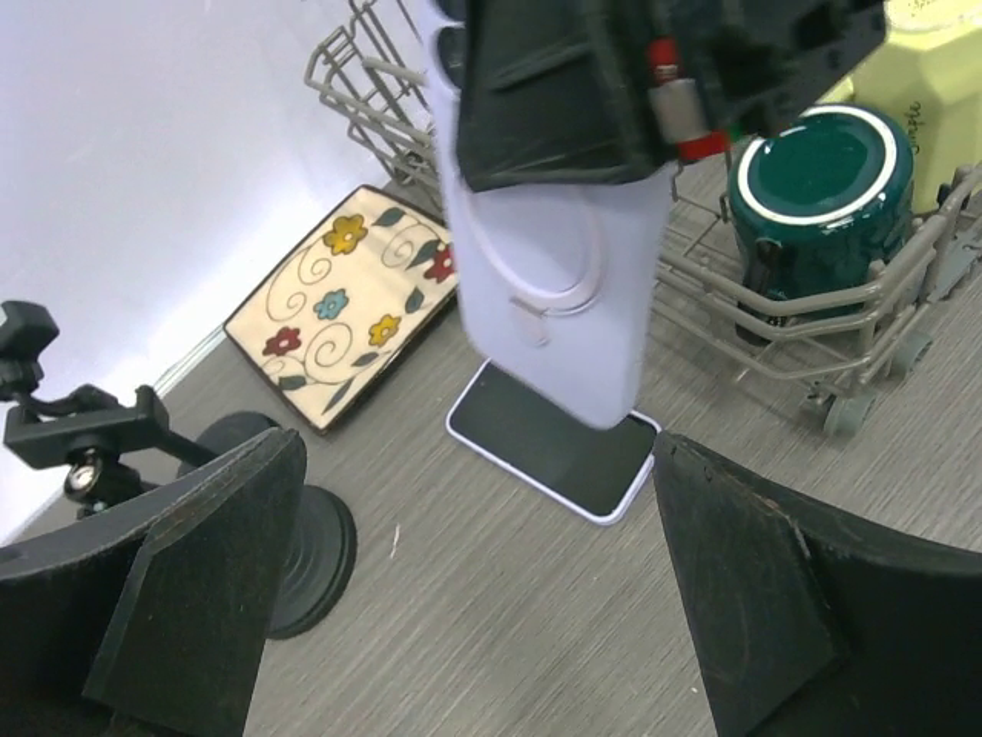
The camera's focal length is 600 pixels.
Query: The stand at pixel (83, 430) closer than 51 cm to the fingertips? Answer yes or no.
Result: Yes.
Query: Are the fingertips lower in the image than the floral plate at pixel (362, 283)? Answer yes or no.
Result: Yes.
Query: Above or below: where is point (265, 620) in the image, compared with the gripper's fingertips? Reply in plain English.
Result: Point (265, 620) appears below the gripper's fingertips in the image.
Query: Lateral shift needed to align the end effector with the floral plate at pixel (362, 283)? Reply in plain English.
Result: I'd say 11.5 cm left.
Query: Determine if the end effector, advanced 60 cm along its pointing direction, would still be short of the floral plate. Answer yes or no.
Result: No.
